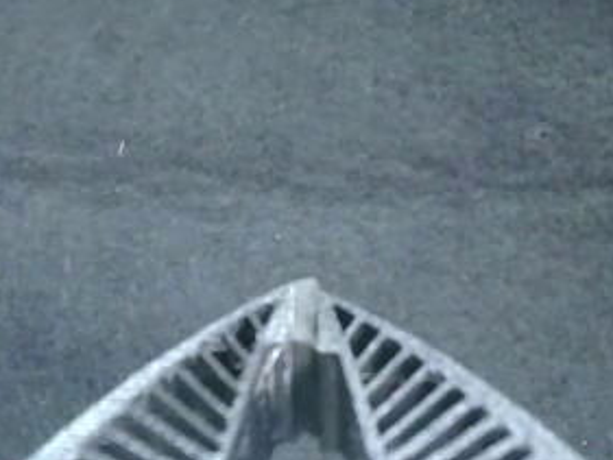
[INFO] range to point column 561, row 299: 7.6 inches
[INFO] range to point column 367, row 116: 8.4 inches
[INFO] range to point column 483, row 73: 8.6 inches
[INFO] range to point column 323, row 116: 8.4 inches
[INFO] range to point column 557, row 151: 8.2 inches
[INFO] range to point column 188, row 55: 8.7 inches
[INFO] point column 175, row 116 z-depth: 8.4 inches
